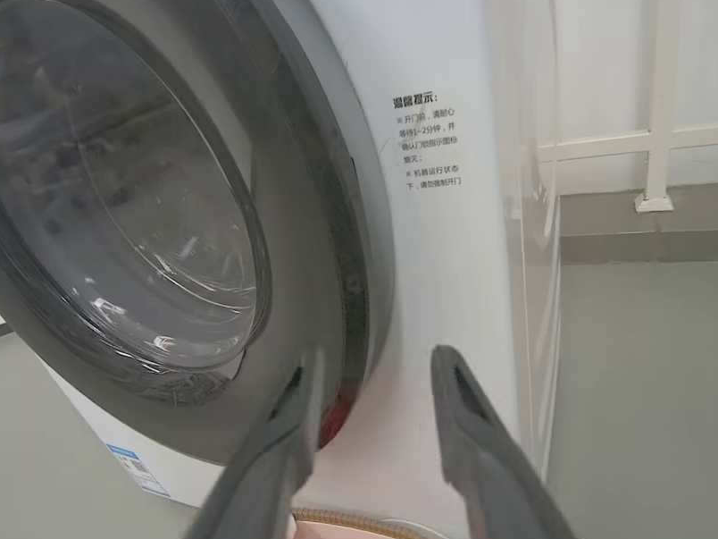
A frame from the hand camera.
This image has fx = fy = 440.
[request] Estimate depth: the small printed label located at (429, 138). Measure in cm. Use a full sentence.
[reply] The camera sees the small printed label located at (429, 138) at a depth of 23.2 cm.
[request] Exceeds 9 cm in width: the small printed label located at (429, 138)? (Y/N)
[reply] N.
